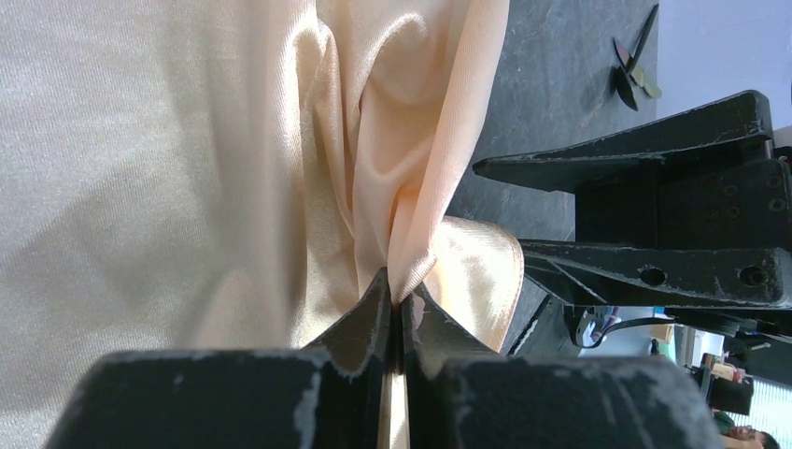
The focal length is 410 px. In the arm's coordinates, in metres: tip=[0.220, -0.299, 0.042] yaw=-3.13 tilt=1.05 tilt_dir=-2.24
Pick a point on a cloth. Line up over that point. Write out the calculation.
Cloth: pixel (240, 135)
Spot straight below the gripper: (347, 264)
Error right in the image ~ -0.041 m
Error up in the image ~ 0.050 m
Image right, in the arm's axes = (cos(yaw), sin(yaw)) = (cos(-3.13), sin(-3.13)) = (-1.000, -0.012)
Image up, in the arm's axes = (-sin(yaw), cos(yaw)) = (0.012, -1.000)
Move = error right * image right + error up * image up = -0.041 * (-1.000, -0.012) + 0.050 * (0.012, -1.000) = (0.042, -0.050) m
Goal = tip + move = (0.220, -0.299) + (0.042, -0.050) = (0.262, -0.349) m
Length of the move = sqrt(0.042**2 + (-0.050)**2) = 0.065 m
Lined up before moving (within 0.02 m)? 0.065 >= 0.02, so no
